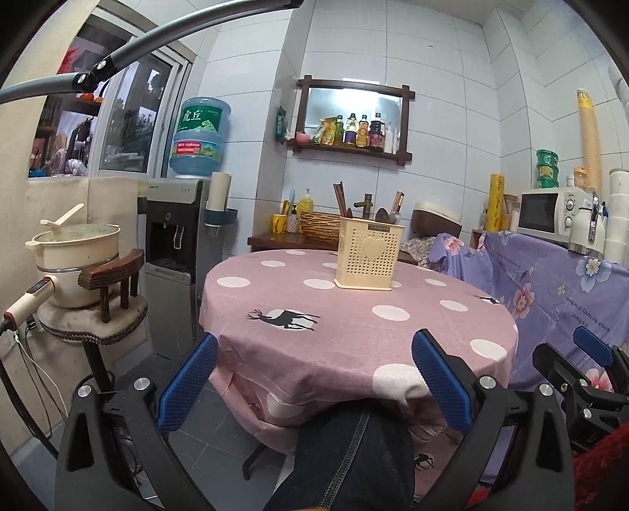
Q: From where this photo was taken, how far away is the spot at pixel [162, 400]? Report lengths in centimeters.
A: 5.8
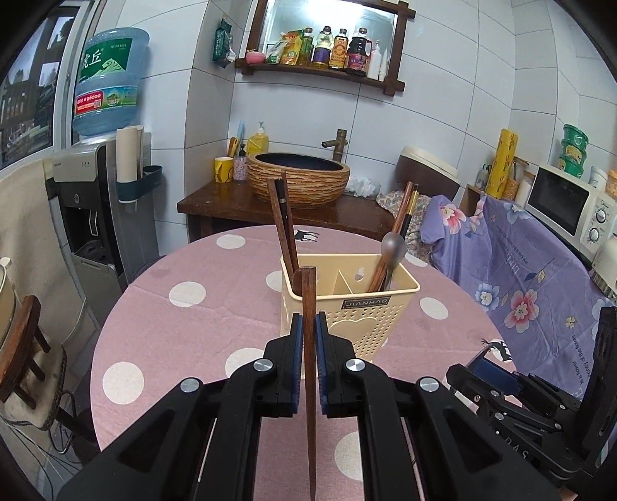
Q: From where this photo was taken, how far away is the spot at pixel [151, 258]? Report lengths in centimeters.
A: 85.2
